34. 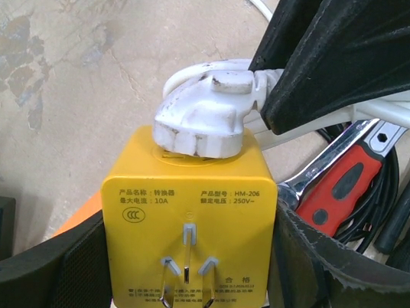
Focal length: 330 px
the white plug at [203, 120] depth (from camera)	0.113 meters.
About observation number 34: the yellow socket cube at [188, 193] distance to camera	0.110 meters.
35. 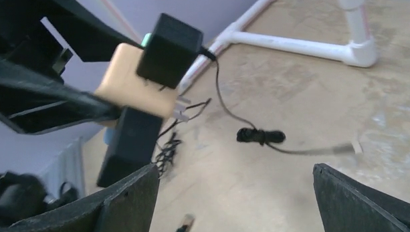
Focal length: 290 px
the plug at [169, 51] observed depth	0.214 meters.
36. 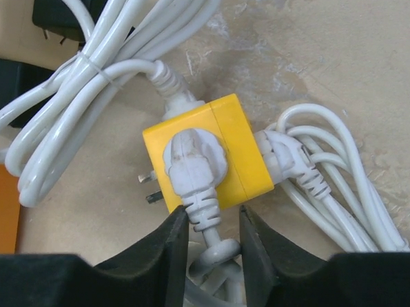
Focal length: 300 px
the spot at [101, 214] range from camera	0.232 meters.
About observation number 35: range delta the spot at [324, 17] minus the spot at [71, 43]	0.296 meters.
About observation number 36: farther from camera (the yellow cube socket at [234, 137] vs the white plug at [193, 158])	The yellow cube socket.
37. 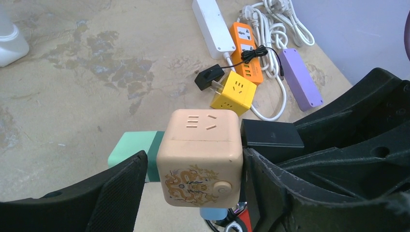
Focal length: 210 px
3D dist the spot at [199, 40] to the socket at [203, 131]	0.371 meters.
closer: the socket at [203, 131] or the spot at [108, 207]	The spot at [108, 207].
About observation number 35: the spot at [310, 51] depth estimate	0.497 meters.
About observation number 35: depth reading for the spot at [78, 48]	0.283 meters.
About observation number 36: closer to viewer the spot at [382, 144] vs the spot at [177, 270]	The spot at [177, 270].
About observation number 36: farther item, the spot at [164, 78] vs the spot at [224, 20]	The spot at [224, 20].
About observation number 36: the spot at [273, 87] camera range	0.224 meters.
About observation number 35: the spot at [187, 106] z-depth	0.638 meters.
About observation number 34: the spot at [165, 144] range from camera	0.118 meters.
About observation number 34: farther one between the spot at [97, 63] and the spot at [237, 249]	The spot at [97, 63].
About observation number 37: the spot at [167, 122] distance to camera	0.366 meters.
